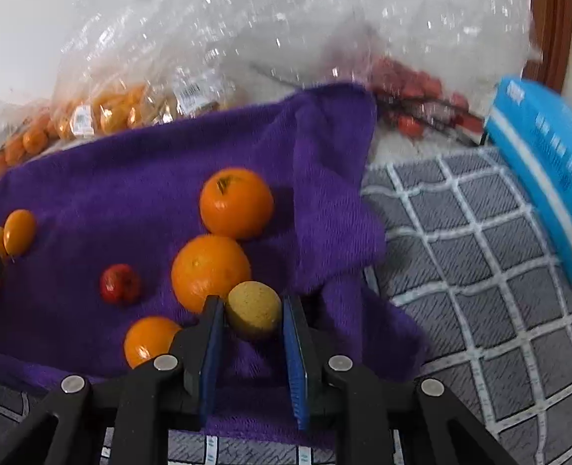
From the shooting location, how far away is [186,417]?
63mm

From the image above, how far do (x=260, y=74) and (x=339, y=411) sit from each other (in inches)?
10.39

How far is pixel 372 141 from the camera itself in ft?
0.78

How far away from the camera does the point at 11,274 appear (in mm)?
178

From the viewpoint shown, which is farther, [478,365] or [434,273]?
[434,273]

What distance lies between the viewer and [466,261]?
0.518 feet

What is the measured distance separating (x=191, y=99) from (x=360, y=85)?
159 mm

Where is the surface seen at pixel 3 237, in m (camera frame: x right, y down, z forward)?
(-0.240, 0.006, 0.178)

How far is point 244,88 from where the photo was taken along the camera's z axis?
255mm

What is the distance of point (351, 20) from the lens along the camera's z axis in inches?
7.41

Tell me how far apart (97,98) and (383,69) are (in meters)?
0.32

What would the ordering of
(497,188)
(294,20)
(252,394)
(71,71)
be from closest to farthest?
(252,394) → (497,188) → (294,20) → (71,71)

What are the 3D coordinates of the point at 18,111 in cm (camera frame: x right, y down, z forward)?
(-36.5, -17.0, 27.5)

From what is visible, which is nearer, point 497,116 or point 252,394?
point 252,394

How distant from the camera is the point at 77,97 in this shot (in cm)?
29.5

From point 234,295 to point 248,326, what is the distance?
0.01 metres

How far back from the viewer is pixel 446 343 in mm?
124

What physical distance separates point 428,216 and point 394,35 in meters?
0.22

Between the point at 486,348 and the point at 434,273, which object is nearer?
the point at 486,348

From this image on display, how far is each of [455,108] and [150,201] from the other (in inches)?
11.01

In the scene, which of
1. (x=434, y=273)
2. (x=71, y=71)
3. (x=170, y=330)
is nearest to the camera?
(x=170, y=330)

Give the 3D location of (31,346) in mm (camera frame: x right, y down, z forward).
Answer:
(-165, 78, 139)

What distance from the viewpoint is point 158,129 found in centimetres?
22.9
